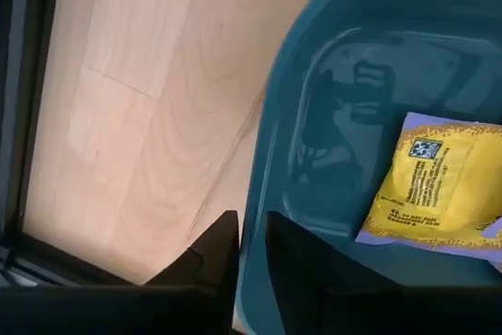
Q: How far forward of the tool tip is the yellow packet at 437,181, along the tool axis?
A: Approx. 1.4 inches.
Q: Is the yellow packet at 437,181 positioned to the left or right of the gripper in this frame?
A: Right.
